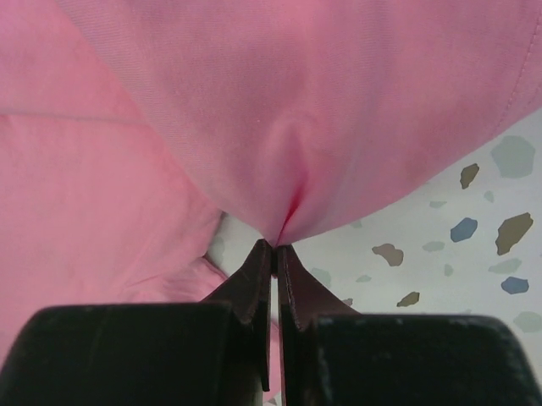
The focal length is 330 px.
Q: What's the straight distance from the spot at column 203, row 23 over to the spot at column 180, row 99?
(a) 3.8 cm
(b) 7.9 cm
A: (a) 3.8 cm
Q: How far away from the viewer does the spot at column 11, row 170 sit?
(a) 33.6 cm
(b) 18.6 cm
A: (b) 18.6 cm
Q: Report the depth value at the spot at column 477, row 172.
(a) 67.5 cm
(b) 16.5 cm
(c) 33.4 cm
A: (b) 16.5 cm
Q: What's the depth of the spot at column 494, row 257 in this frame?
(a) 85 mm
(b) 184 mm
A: (b) 184 mm
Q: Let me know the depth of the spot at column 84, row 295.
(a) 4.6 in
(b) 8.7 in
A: (b) 8.7 in
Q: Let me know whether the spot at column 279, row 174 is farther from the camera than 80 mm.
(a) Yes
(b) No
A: (a) Yes
